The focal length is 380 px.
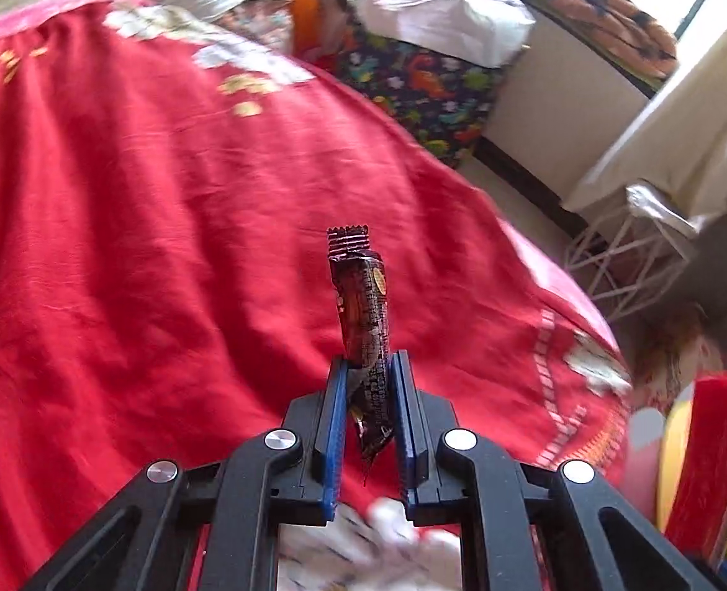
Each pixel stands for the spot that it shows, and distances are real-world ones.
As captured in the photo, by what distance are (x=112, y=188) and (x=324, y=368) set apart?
144mm

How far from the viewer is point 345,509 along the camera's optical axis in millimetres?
136

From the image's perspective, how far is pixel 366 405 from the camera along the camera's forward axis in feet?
0.375

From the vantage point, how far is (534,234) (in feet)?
4.148

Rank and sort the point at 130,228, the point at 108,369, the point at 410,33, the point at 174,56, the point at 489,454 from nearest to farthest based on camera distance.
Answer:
the point at 489,454
the point at 108,369
the point at 130,228
the point at 174,56
the point at 410,33

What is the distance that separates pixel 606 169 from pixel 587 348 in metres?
1.044

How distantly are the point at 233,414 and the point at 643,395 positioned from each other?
1.284 m

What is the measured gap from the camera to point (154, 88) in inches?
8.67

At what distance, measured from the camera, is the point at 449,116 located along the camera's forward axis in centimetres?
96.3

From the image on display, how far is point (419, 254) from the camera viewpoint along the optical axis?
0.731 ft

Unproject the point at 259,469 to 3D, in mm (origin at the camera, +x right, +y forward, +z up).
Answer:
(-21, 71, -36)

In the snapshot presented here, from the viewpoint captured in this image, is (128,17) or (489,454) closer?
(489,454)

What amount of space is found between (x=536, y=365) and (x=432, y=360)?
7.6 centimetres

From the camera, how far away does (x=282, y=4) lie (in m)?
0.961

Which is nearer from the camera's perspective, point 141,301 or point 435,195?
point 141,301

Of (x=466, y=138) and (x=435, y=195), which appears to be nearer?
(x=435, y=195)

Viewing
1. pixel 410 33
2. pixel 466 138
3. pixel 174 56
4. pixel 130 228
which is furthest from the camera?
pixel 466 138

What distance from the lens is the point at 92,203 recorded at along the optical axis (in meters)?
0.160

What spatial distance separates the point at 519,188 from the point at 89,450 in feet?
5.012

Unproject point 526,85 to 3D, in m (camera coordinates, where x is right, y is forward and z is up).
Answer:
(0.578, 1.111, 0.732)

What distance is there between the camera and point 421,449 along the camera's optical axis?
0.259 ft

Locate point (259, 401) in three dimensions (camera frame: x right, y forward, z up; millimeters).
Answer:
(-42, 147, -43)

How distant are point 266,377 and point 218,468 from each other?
76mm
